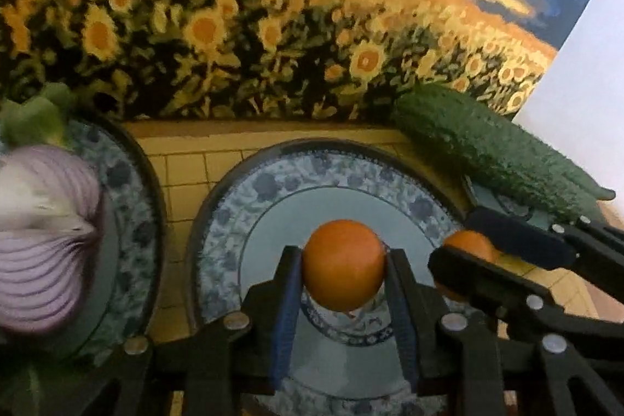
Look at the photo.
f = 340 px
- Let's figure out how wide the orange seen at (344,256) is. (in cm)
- 2.8 centimeters
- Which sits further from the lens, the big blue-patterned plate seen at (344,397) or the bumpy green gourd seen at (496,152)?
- the bumpy green gourd
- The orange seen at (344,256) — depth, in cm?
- 11.0 centimeters
